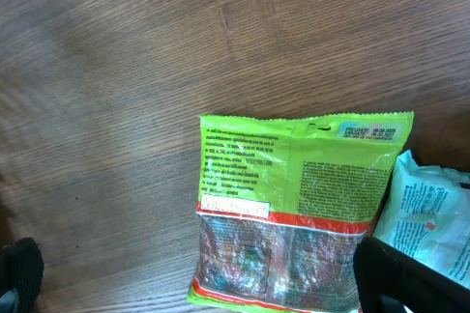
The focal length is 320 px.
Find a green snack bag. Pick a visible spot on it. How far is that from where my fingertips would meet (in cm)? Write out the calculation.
Where the fingertips would meet: at (197, 255), depth ≈ 9.5 cm
Green snack bag: at (297, 172), depth ≈ 22.0 cm
Forward = object depth - fingertip depth = 22.0 - 9.5 = 12.5 cm
Right of the fingertips ≈ 6.9 cm
Down from the fingertips ≈ -1.4 cm
Straight-line distance = √(forward² + right² + down²) = √(12.5² + 6.9² + (-1.4)²) = 14.3 cm
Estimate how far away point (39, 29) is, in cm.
26.3
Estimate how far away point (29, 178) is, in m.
0.28
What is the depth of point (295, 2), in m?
0.23
